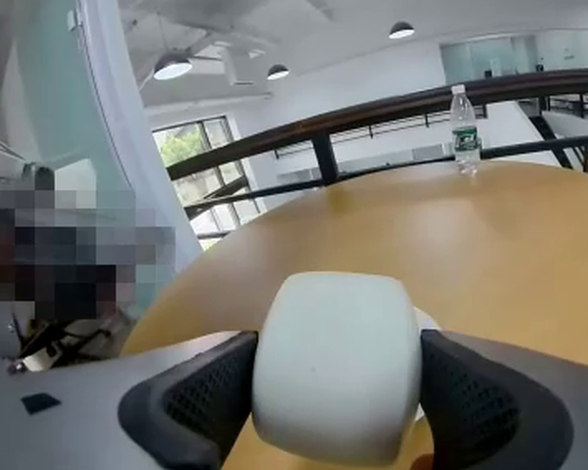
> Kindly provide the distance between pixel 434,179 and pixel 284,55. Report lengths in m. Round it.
6.25 meters
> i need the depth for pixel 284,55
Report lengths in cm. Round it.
518 centimeters
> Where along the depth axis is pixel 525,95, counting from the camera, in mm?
469 millimeters
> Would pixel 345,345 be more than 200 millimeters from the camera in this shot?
nope
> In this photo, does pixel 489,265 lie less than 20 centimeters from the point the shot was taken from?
nope
